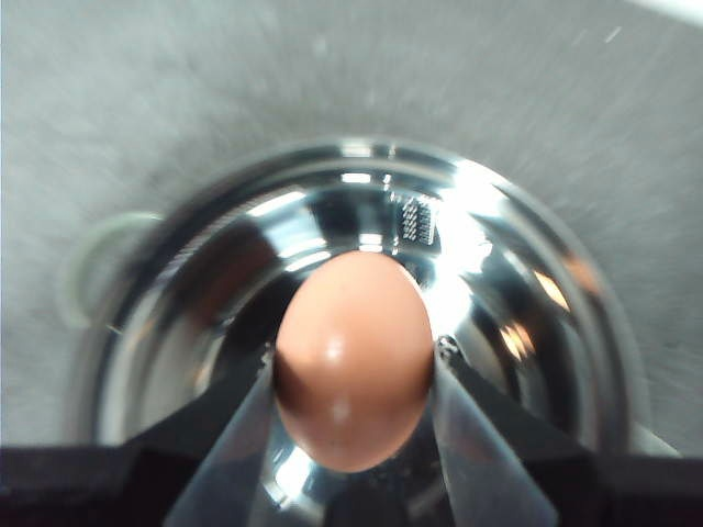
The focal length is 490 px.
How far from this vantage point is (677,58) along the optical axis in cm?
41.1

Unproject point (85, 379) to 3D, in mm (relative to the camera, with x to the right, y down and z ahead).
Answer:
(-122, 52, 220)

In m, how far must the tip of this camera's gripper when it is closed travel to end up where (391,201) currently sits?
0.12

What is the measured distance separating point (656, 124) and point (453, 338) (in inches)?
10.25

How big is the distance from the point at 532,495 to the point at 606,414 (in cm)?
14.7

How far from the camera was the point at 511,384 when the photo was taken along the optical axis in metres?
0.26

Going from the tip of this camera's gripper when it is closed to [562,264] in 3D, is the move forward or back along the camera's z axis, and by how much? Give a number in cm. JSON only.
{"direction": "forward", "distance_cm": 8.2}

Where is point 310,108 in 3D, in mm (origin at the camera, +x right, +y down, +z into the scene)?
(-43, -133, 428)

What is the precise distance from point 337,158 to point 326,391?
0.15 m

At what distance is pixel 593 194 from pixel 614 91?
0.10 m

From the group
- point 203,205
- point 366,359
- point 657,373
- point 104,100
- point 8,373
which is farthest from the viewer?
point 104,100

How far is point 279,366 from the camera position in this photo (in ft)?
0.40

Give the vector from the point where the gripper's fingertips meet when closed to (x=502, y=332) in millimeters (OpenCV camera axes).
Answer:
(74, 11, 124)

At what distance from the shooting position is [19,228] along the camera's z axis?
0.41 m

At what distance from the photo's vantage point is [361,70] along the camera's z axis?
440 millimetres

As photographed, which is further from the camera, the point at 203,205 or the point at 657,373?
the point at 657,373

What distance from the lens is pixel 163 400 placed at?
0.24 metres

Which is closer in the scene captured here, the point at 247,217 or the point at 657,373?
the point at 247,217

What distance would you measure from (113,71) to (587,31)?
42.7 cm

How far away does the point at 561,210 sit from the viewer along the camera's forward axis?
369 mm

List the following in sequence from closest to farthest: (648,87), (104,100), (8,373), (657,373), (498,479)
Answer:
(498,479) < (657,373) < (8,373) < (648,87) < (104,100)

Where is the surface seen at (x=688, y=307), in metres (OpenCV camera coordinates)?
(0.221, 0.031, 0.335)

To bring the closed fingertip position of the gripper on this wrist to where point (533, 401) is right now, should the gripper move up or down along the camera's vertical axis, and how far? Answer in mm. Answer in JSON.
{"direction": "down", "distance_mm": 41}

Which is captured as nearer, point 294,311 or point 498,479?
point 498,479

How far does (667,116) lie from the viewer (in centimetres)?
39.1

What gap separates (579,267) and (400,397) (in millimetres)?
137

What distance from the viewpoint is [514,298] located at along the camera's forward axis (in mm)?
238
